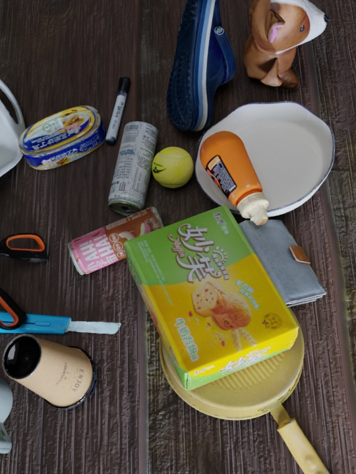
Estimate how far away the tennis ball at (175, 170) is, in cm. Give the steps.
Edge pixels: (151, 167), (193, 167)
True span parallel to the image plane ≈ 6.7 cm
Span in the image = 193 − 151 = 42 px
Focal length ≈ 600 px
Distance = focal length × true span ÷ span in the image = 600 × 6.7 ÷ 42 = 95.7 cm
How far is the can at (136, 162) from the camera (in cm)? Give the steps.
Edge pixels: (143, 121), (123, 215)
True span parallel to the image plane ≈ 15.4 cm
Span in the image = √((143 − 123)² + (215 − 121)²) = 96 px
Distance = focal length × true span ÷ span in the image = 600 × 15.4 ÷ 96 = 96.2 cm
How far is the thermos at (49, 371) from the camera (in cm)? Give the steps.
Edge pixels: (11, 340), (91, 393)
True span parallel to the image plane ≈ 13.3 cm
Span in the image = √((91 − 11)² + (393 − 340)²) = 96 px
Distance = focal length × true span ÷ span in the image = 600 × 13.3 ÷ 96 = 83.1 cm
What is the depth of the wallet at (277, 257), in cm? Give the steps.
Edge pixels: (247, 220), (298, 305)
True span parallel to the image plane ≈ 14.0 cm
Span in the image = √((298 − 247)² + (305 − 220)²) = 99 px
Distance = focal length × true span ÷ span in the image = 600 × 14.0 ÷ 99 = 84.8 cm
